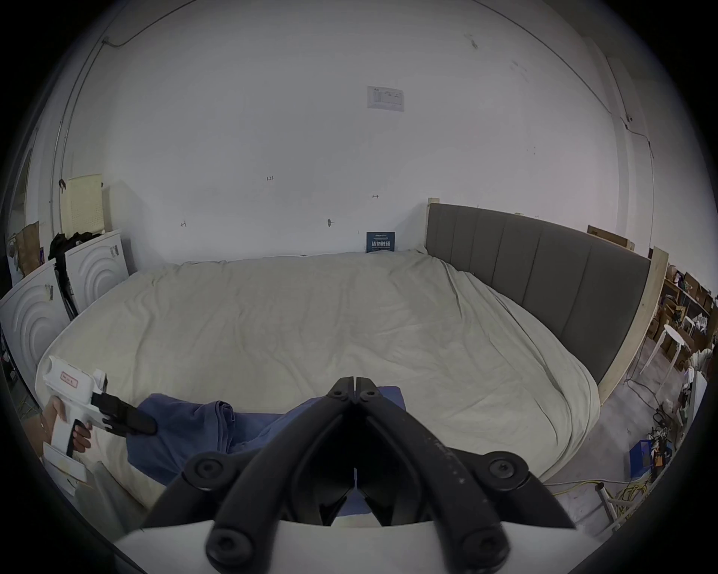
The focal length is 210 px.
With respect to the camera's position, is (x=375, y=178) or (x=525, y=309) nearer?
(x=525, y=309)

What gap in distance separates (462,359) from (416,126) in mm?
1283

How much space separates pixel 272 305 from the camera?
2.019ft

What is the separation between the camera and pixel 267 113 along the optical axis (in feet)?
2.841

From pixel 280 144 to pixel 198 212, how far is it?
65.3 centimetres

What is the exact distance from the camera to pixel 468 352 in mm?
427

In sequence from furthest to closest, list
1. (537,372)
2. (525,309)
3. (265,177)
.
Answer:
(265,177) > (525,309) > (537,372)

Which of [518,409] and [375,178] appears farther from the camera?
[375,178]

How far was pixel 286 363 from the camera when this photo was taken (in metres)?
0.405

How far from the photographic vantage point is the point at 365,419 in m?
0.078

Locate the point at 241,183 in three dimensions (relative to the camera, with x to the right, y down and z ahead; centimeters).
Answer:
(-68.2, -60.3, 100.9)

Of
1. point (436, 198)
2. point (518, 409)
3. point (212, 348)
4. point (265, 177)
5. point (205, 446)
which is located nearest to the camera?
point (205, 446)

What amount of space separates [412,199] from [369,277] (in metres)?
0.679

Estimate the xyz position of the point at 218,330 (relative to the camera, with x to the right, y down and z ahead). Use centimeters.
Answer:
(-37.5, 11.5, 48.1)

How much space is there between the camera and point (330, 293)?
2.279ft

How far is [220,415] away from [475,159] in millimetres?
1694

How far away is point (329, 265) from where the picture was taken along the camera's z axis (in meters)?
0.965

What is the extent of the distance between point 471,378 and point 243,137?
147.6 cm

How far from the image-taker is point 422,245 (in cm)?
122.5

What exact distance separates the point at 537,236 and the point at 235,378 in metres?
0.802

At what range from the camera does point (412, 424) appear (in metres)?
0.065

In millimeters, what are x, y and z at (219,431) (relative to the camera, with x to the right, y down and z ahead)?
(-196, 201, 210)

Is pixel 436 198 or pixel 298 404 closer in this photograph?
pixel 298 404
